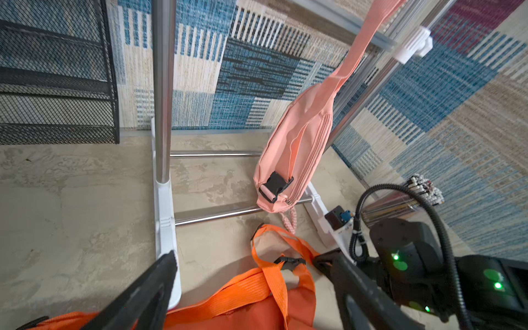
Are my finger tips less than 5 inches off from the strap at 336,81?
no
